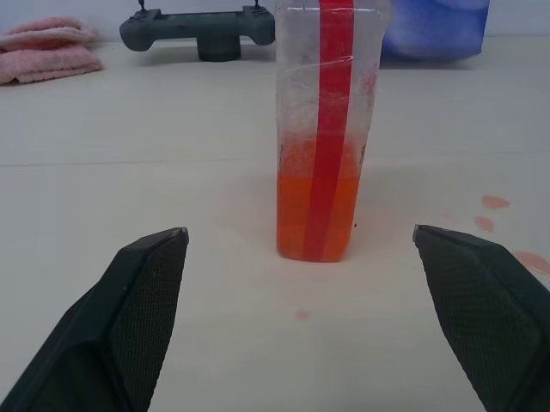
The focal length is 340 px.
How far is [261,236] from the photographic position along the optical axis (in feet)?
0.728

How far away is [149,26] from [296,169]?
416mm

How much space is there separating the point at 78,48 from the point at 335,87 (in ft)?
1.710

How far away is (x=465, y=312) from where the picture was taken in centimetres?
7.7

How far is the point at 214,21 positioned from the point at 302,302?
43.8 centimetres

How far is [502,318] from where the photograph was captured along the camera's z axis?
6.5 centimetres

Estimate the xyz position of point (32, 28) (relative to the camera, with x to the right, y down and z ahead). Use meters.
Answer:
(-0.382, -0.284, 0.530)

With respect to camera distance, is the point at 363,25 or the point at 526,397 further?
the point at 363,25

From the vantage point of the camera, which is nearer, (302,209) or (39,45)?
(302,209)

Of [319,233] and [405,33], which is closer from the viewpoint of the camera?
[319,233]

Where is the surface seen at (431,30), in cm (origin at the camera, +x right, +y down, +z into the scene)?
(20.4, -23.3, 43.9)

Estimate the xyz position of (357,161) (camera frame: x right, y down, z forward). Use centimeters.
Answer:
(4.0, -2.3, 16.8)

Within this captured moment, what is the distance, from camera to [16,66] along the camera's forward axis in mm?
448

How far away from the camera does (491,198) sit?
249 mm

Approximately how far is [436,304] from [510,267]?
0.027m

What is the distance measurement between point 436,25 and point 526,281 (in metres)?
0.478

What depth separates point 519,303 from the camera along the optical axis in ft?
0.202

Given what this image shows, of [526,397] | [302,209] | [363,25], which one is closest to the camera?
[526,397]

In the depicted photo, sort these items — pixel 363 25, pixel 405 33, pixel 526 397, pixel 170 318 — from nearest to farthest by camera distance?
pixel 526 397 → pixel 170 318 → pixel 363 25 → pixel 405 33

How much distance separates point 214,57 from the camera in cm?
50.2

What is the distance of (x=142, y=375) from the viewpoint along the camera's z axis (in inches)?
2.70

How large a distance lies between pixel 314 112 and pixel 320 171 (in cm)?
3.0

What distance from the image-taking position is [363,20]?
0.440 feet
